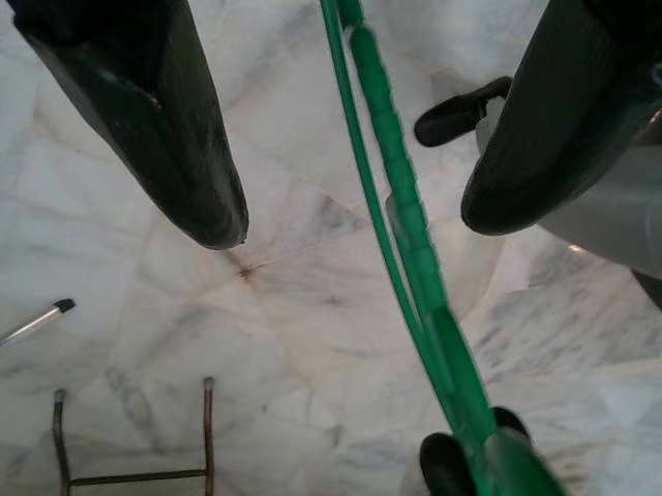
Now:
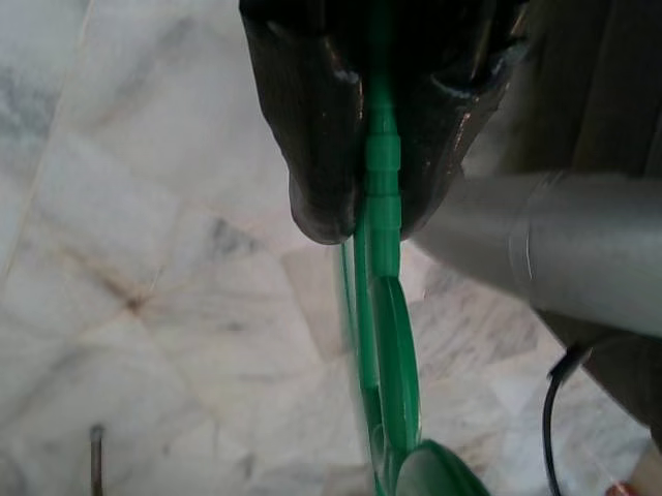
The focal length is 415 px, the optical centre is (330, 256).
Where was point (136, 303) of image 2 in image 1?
[248, 271]
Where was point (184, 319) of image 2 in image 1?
[289, 290]
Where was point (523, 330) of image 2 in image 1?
[643, 335]
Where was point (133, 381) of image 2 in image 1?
[241, 342]
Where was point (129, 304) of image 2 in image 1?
[242, 271]
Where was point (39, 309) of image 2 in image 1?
[170, 270]
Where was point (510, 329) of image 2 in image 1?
[626, 331]
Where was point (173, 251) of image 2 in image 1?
[283, 225]
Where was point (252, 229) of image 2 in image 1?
[357, 208]
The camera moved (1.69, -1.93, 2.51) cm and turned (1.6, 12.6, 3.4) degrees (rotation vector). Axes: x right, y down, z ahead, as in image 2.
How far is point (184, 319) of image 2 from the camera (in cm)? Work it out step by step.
In image 1: (289, 290)
Lens distortion: small
Without the rotation = (289, 290) rotated by (-1.6, -12.6, -3.4) degrees = (196, 309)
Shift in x = 196 - 184 = 12 px
Pixels from centre = 196 - 330 = -134 px
Depth = (focal length * move right - pixels from centre * move ahead) / shift = (415 * 1.69 - (-134) * 2.51) / 12 = (701.35 - (-336.34)) / 12 = 1037.69 / 12 = 86.5 cm
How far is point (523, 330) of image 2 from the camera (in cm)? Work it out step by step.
In image 1: (643, 335)
Lens distortion: small
Without the rotation = (643, 335) rotated by (-1.6, -12.6, -3.4) degrees = (523, 322)
Shift in y = 322 - 330 = -8 px, too small to triangulate
Depth ~ 117.8 cm
